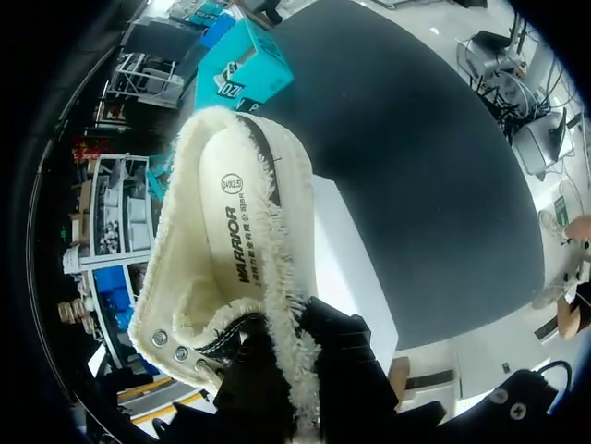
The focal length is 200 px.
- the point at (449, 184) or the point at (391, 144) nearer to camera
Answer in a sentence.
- For the point at (449, 184) versus the point at (391, 144), closer to the camera is the point at (449, 184).
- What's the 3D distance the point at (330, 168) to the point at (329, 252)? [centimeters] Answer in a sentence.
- The segment joining the point at (330, 168) and the point at (329, 252) has a length of 21.5 cm.
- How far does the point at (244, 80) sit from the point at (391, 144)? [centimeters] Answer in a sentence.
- A string stretched from the point at (391, 144) to the point at (244, 80) would measure 40.2 cm.
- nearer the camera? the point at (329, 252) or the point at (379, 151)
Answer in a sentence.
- In this photo, of the point at (329, 252) and the point at (379, 151), the one closer to the camera is the point at (329, 252).
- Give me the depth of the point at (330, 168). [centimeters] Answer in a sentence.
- In this image, the depth of the point at (330, 168) is roughly 40.7 cm.
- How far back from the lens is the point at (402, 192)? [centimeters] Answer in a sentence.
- The point at (402, 192) appears at a camera distance of 33.1 cm.
